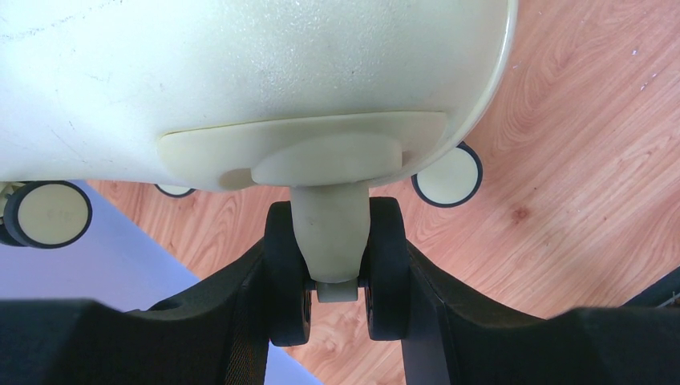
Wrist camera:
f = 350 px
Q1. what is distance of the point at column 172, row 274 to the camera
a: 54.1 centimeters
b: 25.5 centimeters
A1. a

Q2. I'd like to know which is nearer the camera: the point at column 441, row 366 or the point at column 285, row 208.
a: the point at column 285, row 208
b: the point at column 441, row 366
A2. b

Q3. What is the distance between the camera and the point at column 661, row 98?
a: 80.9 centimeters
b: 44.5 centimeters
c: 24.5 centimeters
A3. c

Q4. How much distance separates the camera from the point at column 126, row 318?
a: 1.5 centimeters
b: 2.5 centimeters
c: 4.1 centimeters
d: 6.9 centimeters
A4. c

